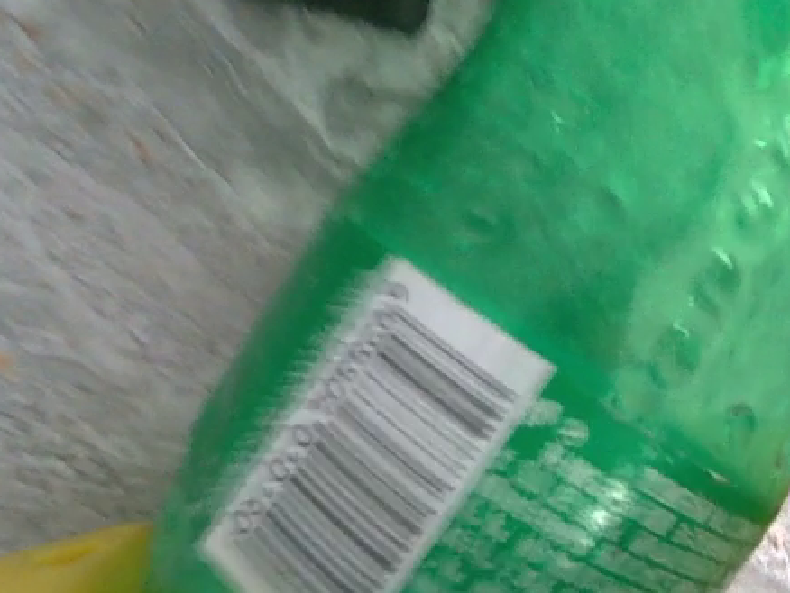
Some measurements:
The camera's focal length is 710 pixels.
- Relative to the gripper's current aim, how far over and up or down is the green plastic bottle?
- right: 0.000 m and up: 0.030 m
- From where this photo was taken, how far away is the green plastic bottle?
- 0.066 m
